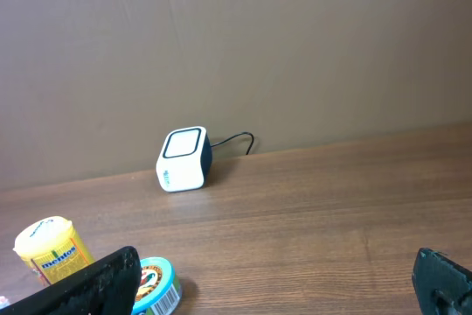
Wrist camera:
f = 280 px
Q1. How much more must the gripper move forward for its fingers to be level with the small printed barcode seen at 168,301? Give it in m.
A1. 0.132 m from the fingertips.

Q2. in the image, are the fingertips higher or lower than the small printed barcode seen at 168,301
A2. The fingertips are higher in the image.

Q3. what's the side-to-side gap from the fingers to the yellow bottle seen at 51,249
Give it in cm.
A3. 25.5 cm to the left to line up with the yellow bottle seen at 51,249.

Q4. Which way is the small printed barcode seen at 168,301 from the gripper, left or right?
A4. My answer: left.

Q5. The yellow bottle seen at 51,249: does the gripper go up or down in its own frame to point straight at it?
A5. For pointing at the yellow bottle seen at 51,249, the required vertical shift in the tool frame is down.

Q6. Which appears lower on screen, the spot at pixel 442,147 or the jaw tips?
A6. The jaw tips are lower in the picture.

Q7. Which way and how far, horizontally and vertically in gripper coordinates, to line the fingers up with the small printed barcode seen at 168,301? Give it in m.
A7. To line the gripper up with the small printed barcode seen at 168,301 in its own frame, it should move 0.114 m to the left and 0.188 m down.

